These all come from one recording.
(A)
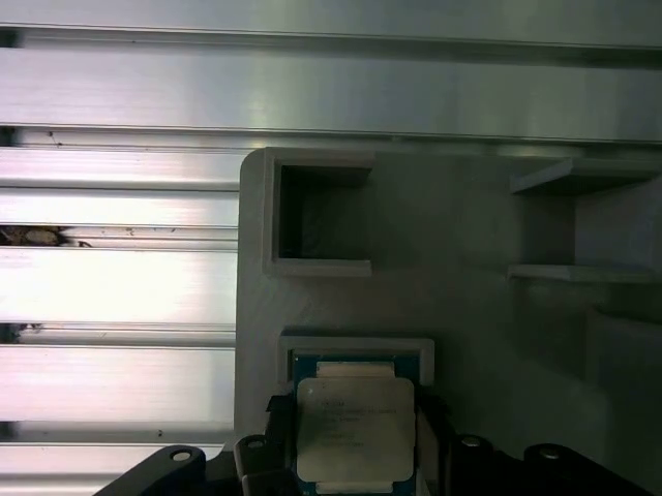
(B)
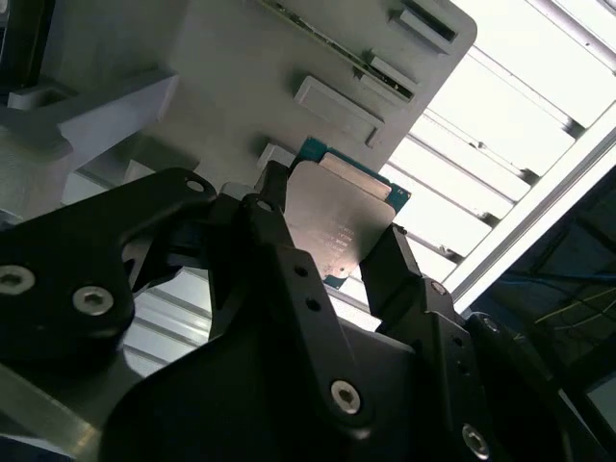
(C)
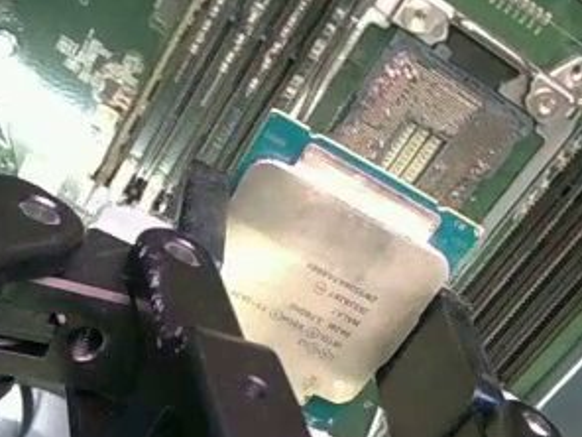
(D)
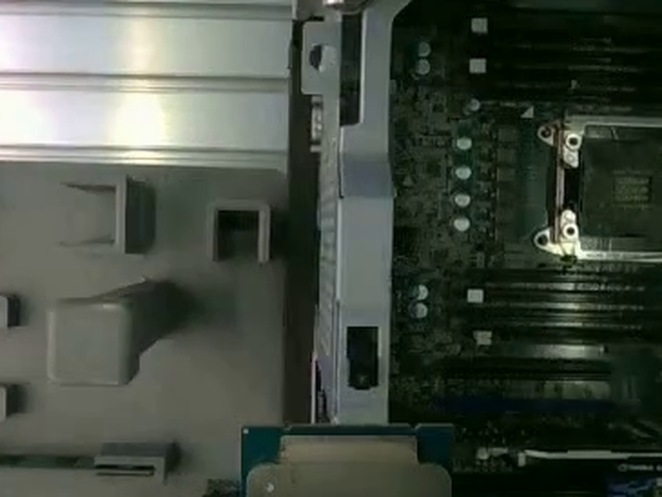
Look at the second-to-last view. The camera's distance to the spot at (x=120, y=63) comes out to 23.9 centimetres.
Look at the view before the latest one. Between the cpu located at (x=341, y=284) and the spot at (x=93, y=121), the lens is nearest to the cpu located at (x=341, y=284).
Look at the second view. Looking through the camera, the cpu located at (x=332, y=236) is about 14.5 centimetres away.
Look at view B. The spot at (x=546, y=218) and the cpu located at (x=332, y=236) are 21.7 centimetres apart.
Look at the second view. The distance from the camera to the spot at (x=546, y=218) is 28.1 centimetres.
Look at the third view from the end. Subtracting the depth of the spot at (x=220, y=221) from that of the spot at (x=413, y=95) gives 11.0 centimetres.
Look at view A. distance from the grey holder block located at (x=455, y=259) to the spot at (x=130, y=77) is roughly 15.0 centimetres
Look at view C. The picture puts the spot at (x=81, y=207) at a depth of 25.5 centimetres.
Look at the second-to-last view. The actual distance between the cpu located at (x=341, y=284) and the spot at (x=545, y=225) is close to 13.5 centimetres.
